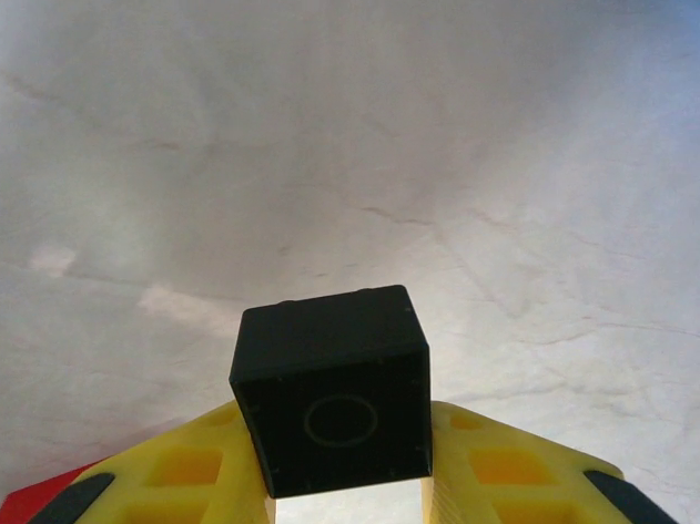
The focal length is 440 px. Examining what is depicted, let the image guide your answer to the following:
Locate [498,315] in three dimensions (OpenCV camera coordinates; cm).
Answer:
(6.3, 2.3, 18.5)

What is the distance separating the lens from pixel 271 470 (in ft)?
0.256

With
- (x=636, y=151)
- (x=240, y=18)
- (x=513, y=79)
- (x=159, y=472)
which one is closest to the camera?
(x=159, y=472)

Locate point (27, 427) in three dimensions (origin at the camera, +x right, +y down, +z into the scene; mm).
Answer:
(-118, 60, 156)

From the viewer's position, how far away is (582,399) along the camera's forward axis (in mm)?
216

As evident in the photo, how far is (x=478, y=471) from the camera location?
6.6cm

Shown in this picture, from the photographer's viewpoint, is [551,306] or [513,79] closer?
[513,79]

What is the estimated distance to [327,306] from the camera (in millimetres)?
85

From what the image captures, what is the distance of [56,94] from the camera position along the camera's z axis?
4.75 inches

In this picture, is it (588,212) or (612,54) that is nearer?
(612,54)

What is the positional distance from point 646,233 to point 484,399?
101 mm

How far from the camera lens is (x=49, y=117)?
0.401 feet

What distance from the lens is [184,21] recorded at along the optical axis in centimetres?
12.1

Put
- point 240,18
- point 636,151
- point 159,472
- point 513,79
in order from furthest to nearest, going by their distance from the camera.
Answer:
point 636,151, point 513,79, point 240,18, point 159,472

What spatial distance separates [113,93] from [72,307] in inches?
2.81

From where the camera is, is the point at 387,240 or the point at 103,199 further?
the point at 387,240

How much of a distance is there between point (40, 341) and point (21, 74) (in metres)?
0.085

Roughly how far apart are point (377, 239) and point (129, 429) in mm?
120

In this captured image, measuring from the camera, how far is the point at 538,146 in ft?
0.525

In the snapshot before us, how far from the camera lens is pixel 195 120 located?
0.430 feet

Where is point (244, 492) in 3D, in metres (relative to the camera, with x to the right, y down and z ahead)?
(-0.017, 0.037, 0.069)

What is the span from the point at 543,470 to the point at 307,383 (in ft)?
0.132

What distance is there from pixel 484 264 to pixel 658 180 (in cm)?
8.0
